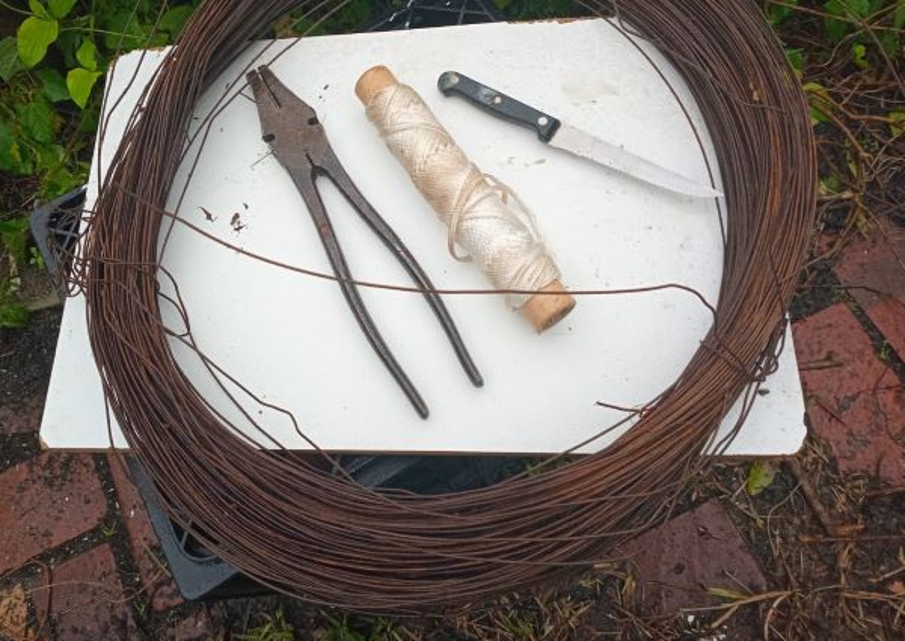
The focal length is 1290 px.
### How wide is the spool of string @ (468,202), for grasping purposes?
4.6 cm

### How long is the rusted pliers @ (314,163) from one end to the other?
27.9 cm

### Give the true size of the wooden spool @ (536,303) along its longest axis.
21.0 cm

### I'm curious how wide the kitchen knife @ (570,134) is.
1.6 cm

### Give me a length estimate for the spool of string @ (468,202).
21.7 cm

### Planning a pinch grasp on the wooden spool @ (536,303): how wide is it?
3.0 cm

